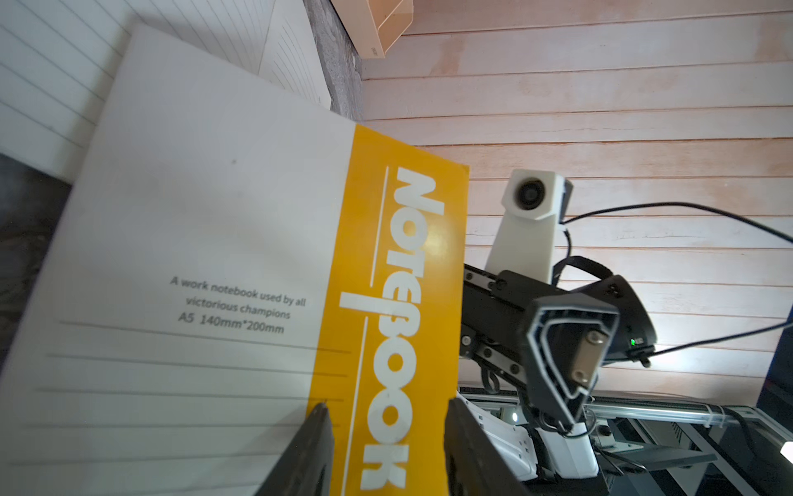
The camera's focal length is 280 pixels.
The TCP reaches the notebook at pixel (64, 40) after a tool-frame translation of 100 millimetres left, 105 millimetres up and 42 millimetres forward.
